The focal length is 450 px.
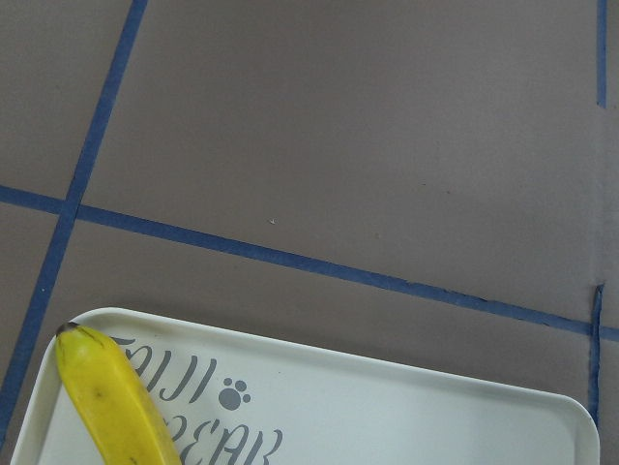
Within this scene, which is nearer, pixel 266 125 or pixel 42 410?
pixel 42 410

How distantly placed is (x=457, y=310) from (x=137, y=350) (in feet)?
0.739

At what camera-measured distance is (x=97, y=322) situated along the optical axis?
271mm

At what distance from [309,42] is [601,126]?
27.5 centimetres

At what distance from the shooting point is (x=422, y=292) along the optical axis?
0.333m

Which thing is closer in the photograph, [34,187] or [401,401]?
[34,187]

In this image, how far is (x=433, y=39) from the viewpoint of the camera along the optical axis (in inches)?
15.03

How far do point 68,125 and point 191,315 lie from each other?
0.491 feet

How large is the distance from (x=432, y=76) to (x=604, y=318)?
24.3 cm

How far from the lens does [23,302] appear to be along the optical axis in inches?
10.63

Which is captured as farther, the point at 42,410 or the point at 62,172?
the point at 62,172

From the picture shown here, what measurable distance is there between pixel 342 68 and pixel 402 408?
0.257m

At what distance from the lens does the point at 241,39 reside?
0.339 metres

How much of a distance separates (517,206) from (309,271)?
18.5 centimetres

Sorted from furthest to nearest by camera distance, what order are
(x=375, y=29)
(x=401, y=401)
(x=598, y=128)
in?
(x=598, y=128)
(x=375, y=29)
(x=401, y=401)

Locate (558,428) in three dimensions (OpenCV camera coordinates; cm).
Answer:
(18.5, 14.4, 33.4)

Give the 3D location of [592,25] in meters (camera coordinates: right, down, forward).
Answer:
(0.272, -0.202, 0.431)

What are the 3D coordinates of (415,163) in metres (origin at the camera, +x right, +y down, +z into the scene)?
(0.083, -0.056, 0.353)

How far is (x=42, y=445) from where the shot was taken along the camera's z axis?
0.255 meters

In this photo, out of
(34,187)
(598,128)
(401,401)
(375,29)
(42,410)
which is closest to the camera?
(42,410)

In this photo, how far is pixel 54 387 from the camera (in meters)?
0.261

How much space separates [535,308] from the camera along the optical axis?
353 millimetres

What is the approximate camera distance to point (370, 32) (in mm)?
368
